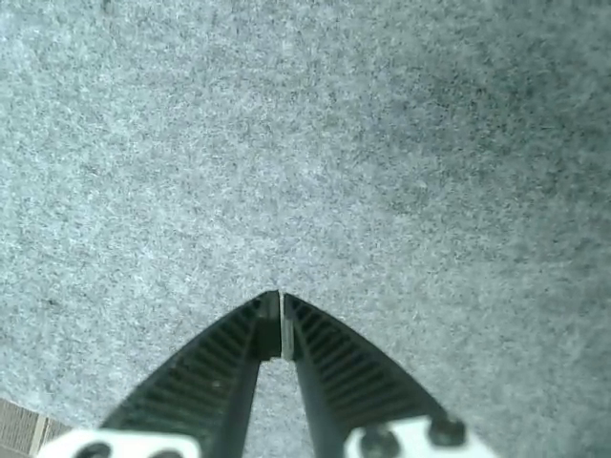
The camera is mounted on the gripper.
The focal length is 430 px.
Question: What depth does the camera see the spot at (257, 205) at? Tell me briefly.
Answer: The depth of the spot at (257, 205) is 0.215 m.

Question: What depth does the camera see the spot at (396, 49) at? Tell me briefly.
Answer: The depth of the spot at (396, 49) is 0.191 m.

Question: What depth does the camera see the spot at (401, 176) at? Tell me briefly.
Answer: The depth of the spot at (401, 176) is 0.206 m.

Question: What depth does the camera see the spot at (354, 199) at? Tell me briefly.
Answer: The depth of the spot at (354, 199) is 0.210 m.

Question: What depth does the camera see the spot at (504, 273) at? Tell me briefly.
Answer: The depth of the spot at (504, 273) is 0.214 m.

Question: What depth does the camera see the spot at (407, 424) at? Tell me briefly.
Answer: The depth of the spot at (407, 424) is 0.079 m.

